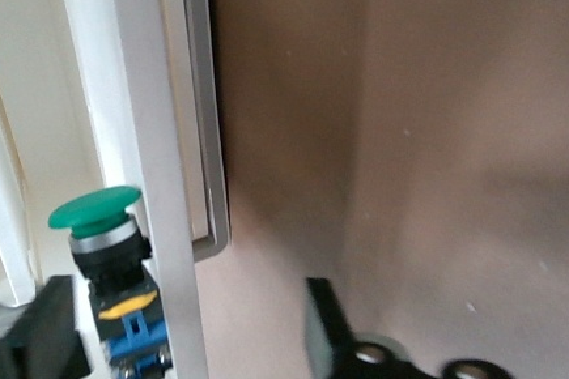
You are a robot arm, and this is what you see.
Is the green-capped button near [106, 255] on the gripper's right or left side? It's left for the green-capped button near [106, 255].
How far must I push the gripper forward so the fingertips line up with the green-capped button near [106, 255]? Looks like 1.8 in.
